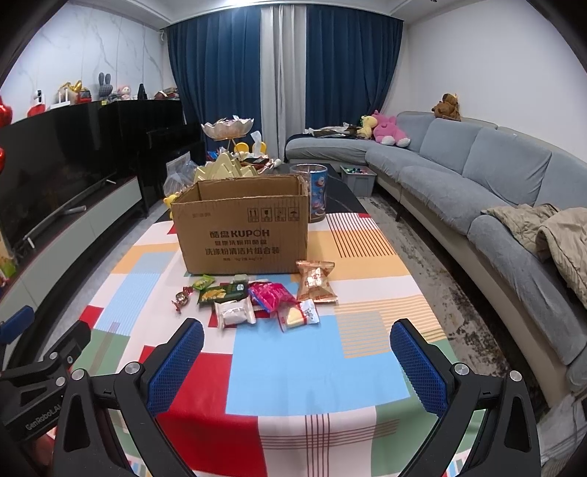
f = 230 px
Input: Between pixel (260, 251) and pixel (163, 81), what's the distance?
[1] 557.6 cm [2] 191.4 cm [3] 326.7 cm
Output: [3]
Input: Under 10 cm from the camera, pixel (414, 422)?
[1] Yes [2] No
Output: [2]
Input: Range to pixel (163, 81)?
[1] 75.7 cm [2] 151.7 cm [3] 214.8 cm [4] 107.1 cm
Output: [3]
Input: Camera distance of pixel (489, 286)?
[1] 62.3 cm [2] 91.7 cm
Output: [1]
